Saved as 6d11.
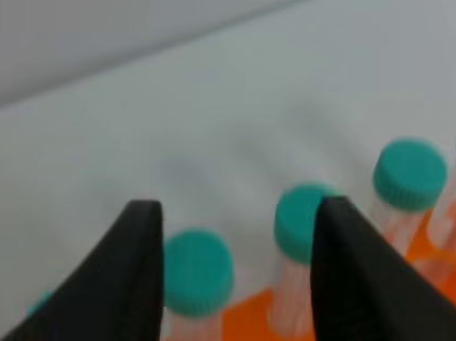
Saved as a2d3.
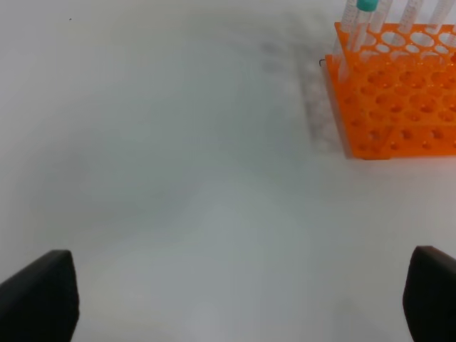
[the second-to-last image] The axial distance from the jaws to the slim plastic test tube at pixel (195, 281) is 4.3 cm.
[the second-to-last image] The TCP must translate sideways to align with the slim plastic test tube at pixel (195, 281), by 1.1 cm left.
